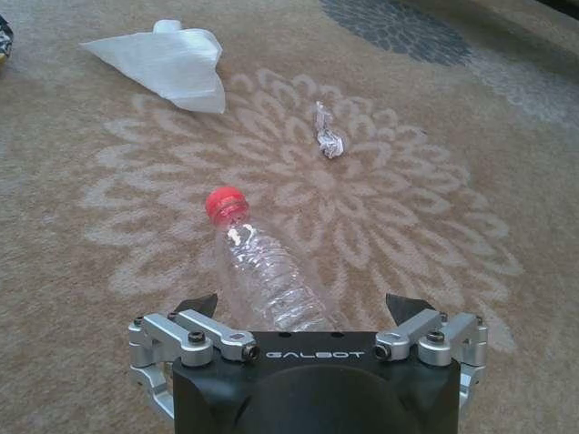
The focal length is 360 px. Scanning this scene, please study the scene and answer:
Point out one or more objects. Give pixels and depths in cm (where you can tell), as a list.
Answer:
- floor (436,227): 37.9 cm
- clear plastic bottle (268,280)

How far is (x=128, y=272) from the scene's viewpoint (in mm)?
259

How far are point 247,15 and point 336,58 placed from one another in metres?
0.178

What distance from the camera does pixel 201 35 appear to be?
386 mm

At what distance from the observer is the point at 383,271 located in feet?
1.052

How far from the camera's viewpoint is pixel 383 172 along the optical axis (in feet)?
1.378

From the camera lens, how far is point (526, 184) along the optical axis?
1.587ft

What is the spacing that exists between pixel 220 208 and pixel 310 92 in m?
0.294

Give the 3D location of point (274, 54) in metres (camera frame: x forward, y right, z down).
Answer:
(0.553, -0.024, -0.254)

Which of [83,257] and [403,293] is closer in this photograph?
[83,257]

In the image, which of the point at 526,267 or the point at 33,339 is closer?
the point at 33,339

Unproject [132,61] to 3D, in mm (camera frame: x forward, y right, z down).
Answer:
(398, -178, -176)

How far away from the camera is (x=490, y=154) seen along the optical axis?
51.3 cm

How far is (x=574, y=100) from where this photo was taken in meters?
0.764

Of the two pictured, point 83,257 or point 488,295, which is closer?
point 83,257

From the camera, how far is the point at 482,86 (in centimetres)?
68.3

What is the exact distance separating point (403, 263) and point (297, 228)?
0.344 ft

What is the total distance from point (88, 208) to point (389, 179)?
1.011 ft
